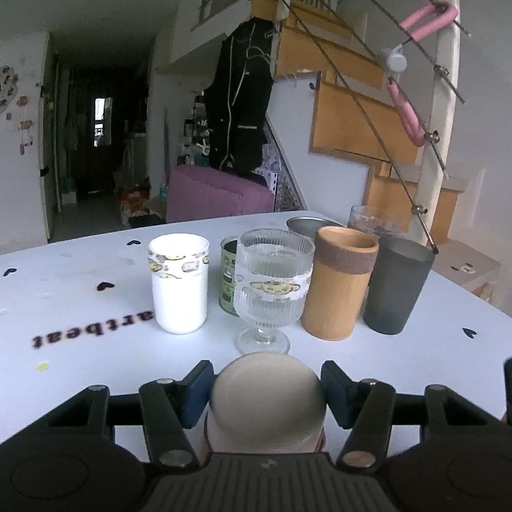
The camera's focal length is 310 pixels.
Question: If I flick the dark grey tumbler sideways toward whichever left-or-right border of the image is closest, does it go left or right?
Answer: Right.

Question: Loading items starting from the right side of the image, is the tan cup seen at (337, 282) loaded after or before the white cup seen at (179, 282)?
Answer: Before.

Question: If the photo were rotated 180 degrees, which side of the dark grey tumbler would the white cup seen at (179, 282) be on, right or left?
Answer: Right.

